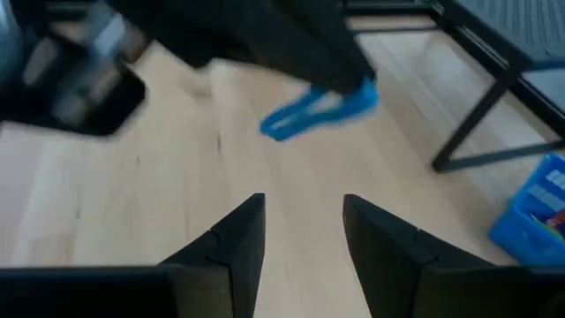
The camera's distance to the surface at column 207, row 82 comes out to 15.8 in.
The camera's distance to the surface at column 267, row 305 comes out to 9.4 in.
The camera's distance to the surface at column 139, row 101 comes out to 5.4 in.
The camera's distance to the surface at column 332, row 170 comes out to 13.1 in.
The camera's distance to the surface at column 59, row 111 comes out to 4.4 in.
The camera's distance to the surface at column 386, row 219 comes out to 3.2 in.
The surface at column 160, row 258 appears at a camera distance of 9.9 in.
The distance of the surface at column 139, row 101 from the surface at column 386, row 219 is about 4.8 in.
